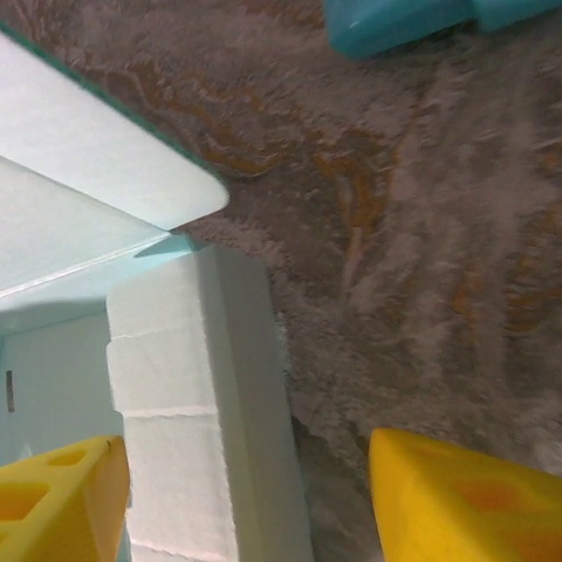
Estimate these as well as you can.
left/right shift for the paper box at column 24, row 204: Left 4.7 cm
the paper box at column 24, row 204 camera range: 9.5 cm
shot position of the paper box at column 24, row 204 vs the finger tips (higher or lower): Higher
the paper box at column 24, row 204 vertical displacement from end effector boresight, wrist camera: Up 4.6 cm
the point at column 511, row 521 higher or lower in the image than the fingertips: Lower
